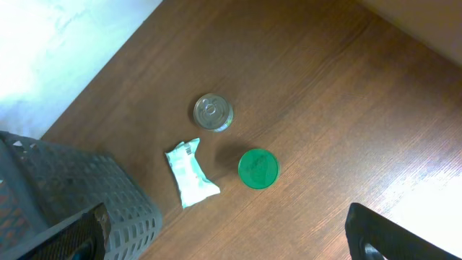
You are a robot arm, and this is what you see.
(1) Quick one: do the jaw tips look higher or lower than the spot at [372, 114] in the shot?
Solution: In the shot, the jaw tips appear lower than the spot at [372, 114].
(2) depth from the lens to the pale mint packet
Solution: 45.5 centimetres from the camera.
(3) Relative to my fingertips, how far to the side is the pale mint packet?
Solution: About 6.5 centimetres to the left.
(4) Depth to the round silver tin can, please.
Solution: About 46.8 centimetres from the camera.
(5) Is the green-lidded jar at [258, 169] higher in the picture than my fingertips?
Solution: Yes.
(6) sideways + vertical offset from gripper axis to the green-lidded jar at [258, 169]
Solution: Go 4.7 centimetres to the right and 14.5 centimetres down.
